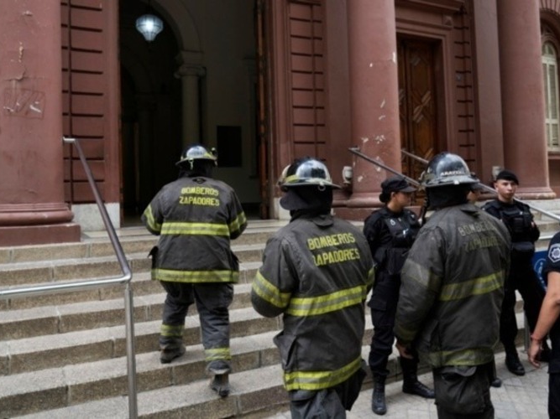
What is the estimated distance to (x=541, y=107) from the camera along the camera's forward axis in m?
10.1

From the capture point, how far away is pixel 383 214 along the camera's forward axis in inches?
175

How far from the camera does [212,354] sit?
3.90 m

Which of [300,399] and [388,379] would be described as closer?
[300,399]

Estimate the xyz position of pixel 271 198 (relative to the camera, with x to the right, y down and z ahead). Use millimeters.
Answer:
(-150, -202, 9413)

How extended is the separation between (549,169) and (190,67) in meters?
9.08

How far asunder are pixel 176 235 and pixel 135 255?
6.60ft

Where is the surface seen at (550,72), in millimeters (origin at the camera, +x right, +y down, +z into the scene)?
(6669, -3387, 13089)

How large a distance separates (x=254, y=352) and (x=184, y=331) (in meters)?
0.64

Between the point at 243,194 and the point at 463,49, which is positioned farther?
the point at 243,194

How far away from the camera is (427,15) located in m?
10.8

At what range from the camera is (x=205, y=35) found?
44.8 feet

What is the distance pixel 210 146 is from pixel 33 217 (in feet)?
28.9

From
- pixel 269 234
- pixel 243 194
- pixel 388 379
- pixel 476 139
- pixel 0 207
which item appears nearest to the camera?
pixel 388 379

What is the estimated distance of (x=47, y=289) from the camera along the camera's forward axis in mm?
3062

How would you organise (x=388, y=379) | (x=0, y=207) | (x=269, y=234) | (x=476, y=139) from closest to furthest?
1. (x=388, y=379)
2. (x=0, y=207)
3. (x=269, y=234)
4. (x=476, y=139)

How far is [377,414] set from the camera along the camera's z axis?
4138 millimetres

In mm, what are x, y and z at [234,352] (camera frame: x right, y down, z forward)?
(-389, 1226, 4511)

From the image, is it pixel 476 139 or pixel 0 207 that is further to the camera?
pixel 476 139

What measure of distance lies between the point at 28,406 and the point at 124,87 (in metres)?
15.3

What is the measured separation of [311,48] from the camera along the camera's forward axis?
948 centimetres

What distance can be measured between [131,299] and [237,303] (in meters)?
1.99

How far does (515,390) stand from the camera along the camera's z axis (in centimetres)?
463
